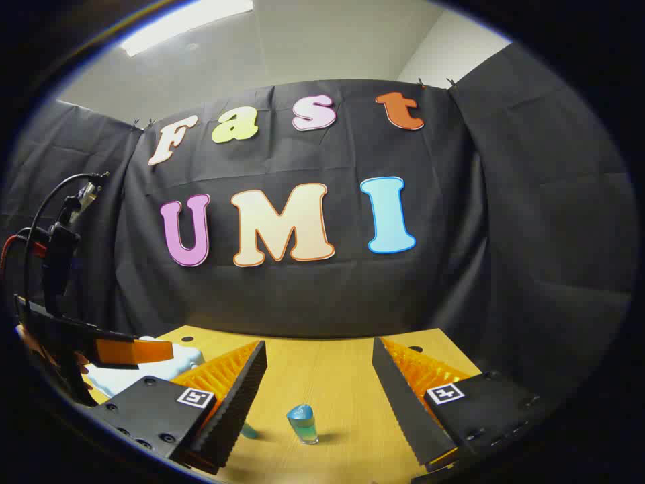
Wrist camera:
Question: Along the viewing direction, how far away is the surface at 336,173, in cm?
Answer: It's 76.4 cm away.

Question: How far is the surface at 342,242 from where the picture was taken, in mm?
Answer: Looks like 726 mm.

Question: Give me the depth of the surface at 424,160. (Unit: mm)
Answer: Looks like 727 mm.

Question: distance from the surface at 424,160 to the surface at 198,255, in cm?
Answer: Best guess: 98.7 cm.

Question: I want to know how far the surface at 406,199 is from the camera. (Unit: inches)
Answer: The surface at 406,199 sits about 28.2 in away.

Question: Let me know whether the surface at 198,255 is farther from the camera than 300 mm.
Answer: Yes.

